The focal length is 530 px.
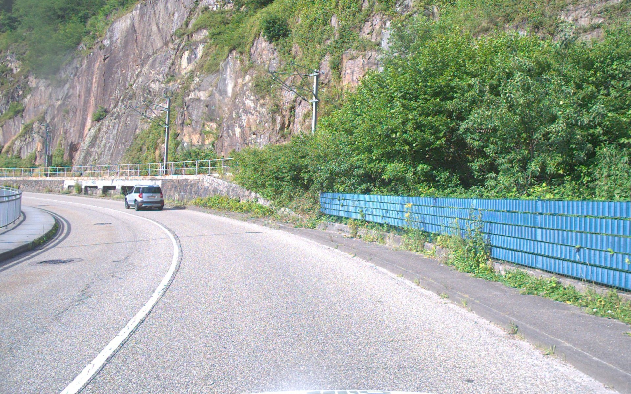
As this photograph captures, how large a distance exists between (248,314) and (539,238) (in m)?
4.53

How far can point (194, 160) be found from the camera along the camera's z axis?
176 ft

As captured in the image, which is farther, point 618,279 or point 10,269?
point 10,269

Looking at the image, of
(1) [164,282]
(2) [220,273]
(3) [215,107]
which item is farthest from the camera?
(3) [215,107]

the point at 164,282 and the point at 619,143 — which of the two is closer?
the point at 164,282

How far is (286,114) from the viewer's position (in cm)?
4437

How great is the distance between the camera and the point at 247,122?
47.3m

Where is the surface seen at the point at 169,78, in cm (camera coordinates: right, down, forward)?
(-1959, -1424, 6863)

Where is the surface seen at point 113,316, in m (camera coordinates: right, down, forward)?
(-2.73, 1.54, 6.99)

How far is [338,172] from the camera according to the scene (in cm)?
2014

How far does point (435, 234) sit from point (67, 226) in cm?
1953

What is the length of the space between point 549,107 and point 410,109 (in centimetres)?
523

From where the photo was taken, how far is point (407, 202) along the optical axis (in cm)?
1442

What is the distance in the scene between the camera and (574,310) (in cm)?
647

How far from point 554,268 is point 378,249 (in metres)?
6.07

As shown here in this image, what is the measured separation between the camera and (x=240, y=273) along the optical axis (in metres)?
10.4

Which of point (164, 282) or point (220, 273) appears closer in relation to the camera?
point (164, 282)

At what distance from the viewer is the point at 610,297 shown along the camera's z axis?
6.46m

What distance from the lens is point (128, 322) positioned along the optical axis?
6.61 m

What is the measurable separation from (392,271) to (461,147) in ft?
29.0

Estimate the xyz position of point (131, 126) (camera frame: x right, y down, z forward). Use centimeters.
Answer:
(-2414, -818, 6774)

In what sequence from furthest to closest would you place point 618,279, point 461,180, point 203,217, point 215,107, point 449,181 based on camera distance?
point 215,107 > point 203,217 > point 461,180 > point 449,181 > point 618,279

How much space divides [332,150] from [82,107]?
66528mm
